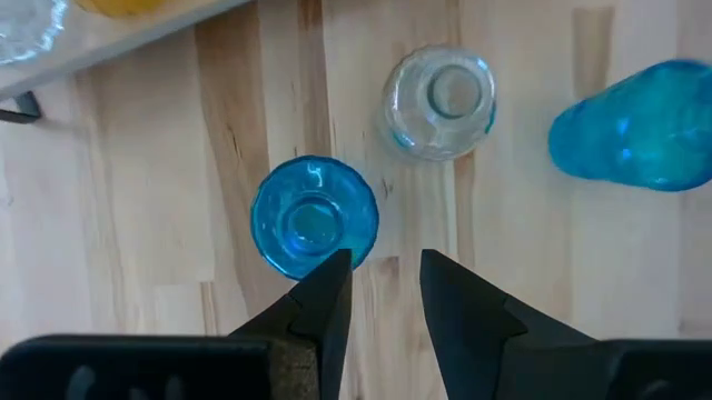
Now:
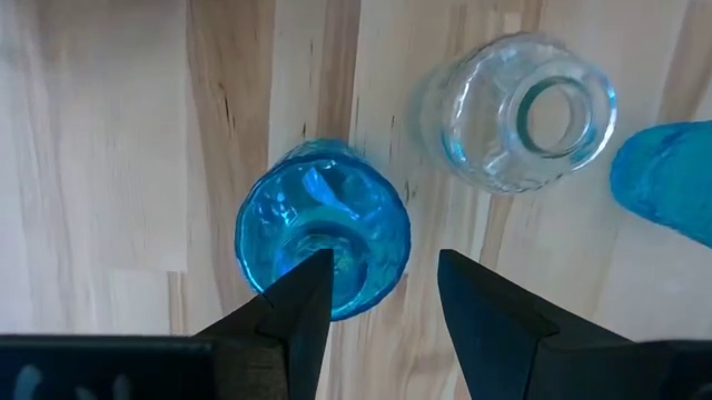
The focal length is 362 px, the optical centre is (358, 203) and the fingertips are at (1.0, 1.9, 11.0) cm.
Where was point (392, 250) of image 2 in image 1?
[362, 221]
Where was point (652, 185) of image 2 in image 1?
[576, 150]
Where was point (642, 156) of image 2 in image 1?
[565, 129]
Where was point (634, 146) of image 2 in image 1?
[560, 123]
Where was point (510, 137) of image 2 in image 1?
[429, 113]
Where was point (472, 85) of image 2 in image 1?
[400, 87]
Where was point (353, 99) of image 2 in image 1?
[329, 122]
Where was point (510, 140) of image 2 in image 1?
[429, 115]
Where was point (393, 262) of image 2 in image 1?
[364, 231]
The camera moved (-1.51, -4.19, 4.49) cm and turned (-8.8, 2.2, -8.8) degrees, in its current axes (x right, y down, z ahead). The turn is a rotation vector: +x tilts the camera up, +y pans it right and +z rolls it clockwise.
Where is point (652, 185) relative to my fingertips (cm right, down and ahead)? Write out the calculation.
Match in image 1: (576, 150)
Lens distortion: small
With the camera's turn undone = (576, 150) rotated by (8.8, -2.2, 8.8) degrees = (573, 127)
Shift in x = 573 - 652 = -79 px
Pixels from centre = 573 - 358 = 215 px
Depth = (focal length * move right - pixels from centre * move ahead) / shift = (362 * (-1.51) - 215 * 4.49) / (-79) = (-546.62 - 965.35) / (-79) = -1511.97 / (-79) = 19.1 cm
Right of the camera ≈ 15.8 cm
Down from the camera ≈ -1.0 cm
Offset = (right, down, depth) - fingertips = (15.8, -1.0, 19.1) - (1.0, 1.9, 11.0) = (14.8, -2.9, 8.1) cm
Between the fingers? no
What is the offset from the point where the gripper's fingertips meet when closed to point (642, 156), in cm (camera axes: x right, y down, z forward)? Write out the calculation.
Match in image 1: (565, 129)
Lens distortion: small
With the camera's turn undone = (565, 129) rotated by (8.8, -2.2, 8.8) degrees = (567, 104)
Shift in x = 567 - 642 = -75 px
Pixels from centre = 567 - 358 = 209 px
Depth = (focal length * move right - pixels from centre * move ahead) / shift = (362 * (-1.51) - 209 * 4.49) / (-75) = (-546.62 - 938.41) / (-75) = -1485.03 / (-75) = 19.8 cm
Right of the camera ≈ 15.8 cm
Down from the camera ≈ -2.6 cm
Offset = (right, down, depth) - fingertips = (15.8, -2.6, 19.8) - (1.0, 1.9, 11.0) = (14.8, -4.5, 8.8) cm
Between the fingers? no
